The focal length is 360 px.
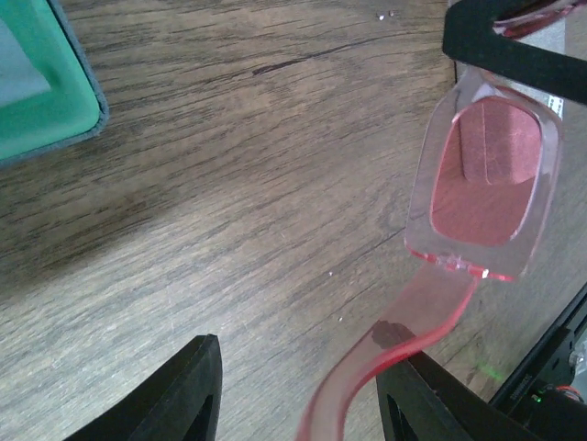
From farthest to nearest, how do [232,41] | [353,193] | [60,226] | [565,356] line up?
1. [565,356]
2. [353,193]
3. [232,41]
4. [60,226]

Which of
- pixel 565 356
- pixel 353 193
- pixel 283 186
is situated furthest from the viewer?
pixel 565 356

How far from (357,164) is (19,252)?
0.476 ft

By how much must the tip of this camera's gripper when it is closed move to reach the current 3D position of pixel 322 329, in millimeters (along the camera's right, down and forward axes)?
(13, 20, 93)

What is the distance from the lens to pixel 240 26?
0.142 metres

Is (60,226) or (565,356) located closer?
(60,226)

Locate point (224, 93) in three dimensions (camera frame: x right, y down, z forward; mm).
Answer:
(-29, -52, 142)

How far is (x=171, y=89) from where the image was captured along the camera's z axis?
0.131 m

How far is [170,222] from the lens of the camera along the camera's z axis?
0.449 ft

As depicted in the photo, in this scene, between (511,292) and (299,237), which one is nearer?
(299,237)

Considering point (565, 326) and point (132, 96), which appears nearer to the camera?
point (132, 96)

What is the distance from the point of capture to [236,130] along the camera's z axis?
14.7 cm

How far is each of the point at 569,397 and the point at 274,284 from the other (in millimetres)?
321

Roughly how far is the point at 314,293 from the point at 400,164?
88 mm

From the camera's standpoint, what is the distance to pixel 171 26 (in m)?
0.128

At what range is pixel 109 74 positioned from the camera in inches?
4.69

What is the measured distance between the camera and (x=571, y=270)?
376mm

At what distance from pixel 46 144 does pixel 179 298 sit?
71 mm

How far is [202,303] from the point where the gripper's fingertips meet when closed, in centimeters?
6.7

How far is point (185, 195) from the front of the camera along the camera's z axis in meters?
0.139

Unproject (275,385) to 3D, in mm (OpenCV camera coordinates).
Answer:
(-11, 79, 175)

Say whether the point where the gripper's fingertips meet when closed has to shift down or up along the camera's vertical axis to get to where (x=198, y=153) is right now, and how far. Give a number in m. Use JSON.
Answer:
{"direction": "up", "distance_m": 0.062}

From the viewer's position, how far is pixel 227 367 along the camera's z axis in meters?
0.159

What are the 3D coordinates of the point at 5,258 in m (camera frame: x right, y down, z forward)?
(-0.090, 0.011, 0.110)

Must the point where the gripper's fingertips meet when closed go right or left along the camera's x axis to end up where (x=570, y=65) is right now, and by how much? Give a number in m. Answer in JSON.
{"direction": "right", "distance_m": 0.075}
